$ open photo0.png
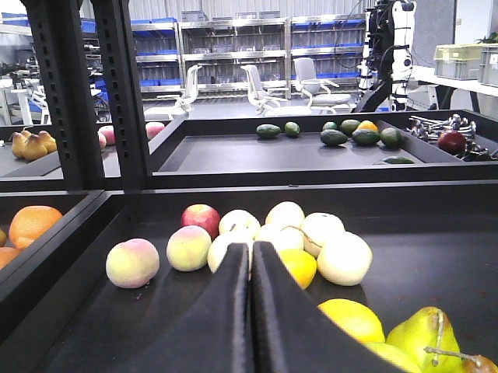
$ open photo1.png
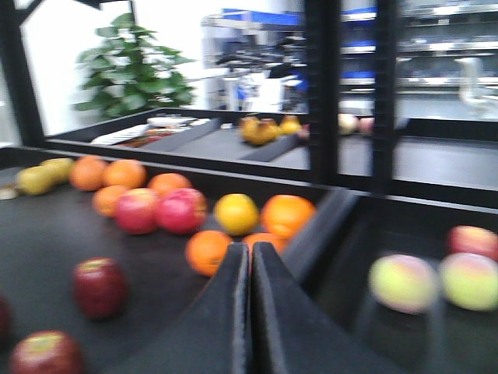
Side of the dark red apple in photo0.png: right.
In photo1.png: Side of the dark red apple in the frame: left.
